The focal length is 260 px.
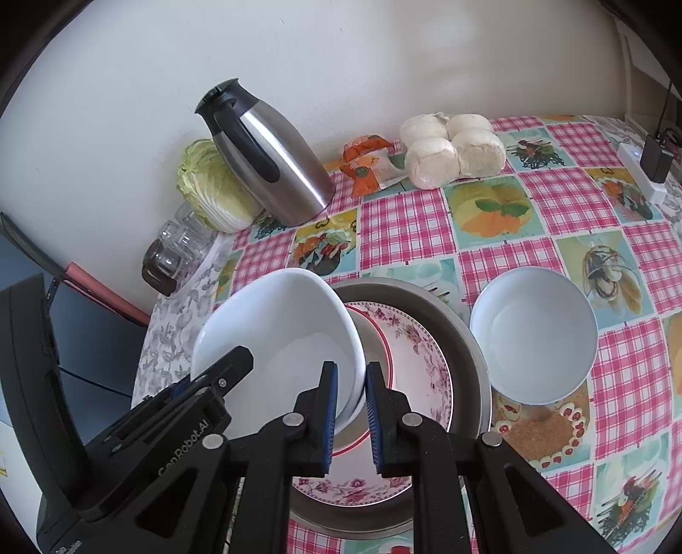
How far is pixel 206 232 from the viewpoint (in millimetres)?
544

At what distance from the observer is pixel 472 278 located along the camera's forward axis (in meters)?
0.260

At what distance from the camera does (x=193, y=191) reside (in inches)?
15.02

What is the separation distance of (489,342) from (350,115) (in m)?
0.481

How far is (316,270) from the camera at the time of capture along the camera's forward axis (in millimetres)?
365

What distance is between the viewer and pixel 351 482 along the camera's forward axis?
0.183m

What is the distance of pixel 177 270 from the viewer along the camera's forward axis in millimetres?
567

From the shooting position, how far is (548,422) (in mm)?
163

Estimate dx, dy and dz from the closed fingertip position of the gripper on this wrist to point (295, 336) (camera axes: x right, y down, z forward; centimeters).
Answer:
(-3.6, -1.1, 4.7)

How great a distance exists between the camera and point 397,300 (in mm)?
224

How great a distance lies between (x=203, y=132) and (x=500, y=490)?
2.249 ft

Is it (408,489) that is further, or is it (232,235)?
(232,235)

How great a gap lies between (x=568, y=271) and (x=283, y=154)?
1.318ft

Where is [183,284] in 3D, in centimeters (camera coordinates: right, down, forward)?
(-38.7, -3.8, 54.1)

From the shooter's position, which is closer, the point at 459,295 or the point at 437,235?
the point at 459,295

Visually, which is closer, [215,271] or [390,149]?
[390,149]

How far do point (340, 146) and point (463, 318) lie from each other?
449mm

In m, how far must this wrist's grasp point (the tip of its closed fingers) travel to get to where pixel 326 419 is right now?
0.049

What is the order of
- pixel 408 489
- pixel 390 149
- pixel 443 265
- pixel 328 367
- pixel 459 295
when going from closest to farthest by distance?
1. pixel 328 367
2. pixel 408 489
3. pixel 459 295
4. pixel 443 265
5. pixel 390 149

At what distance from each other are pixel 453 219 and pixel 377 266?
115 millimetres

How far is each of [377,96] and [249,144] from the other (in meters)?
0.295

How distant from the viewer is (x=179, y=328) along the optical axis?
1.578ft

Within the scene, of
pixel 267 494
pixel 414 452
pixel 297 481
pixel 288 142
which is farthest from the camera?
pixel 288 142

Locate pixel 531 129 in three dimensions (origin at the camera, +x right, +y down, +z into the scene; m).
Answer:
(0.333, -0.306, 0.304)

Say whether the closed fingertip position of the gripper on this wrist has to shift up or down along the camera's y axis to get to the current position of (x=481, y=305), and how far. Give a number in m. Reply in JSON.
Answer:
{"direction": "up", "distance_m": 0.032}

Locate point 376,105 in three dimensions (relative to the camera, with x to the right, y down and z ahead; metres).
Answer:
(0.060, -0.381, 0.406)

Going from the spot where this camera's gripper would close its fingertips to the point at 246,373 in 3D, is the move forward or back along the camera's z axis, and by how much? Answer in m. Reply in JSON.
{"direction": "forward", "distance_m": 0.024}
